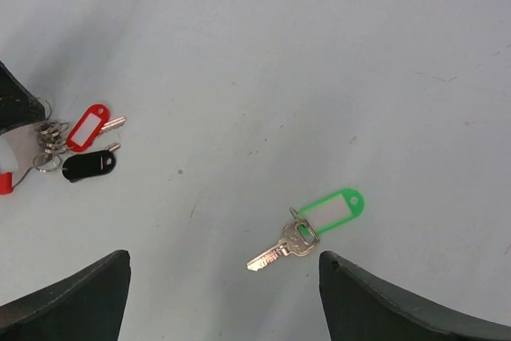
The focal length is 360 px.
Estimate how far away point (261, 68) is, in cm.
29.3
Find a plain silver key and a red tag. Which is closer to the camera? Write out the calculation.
Plain silver key: at (292, 243), depth ≈ 24.6 cm
Red tag: at (86, 131), depth ≈ 31.0 cm
Comparison: 24.6 < 31.0
Answer: plain silver key
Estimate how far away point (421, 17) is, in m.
0.274
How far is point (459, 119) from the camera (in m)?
0.246
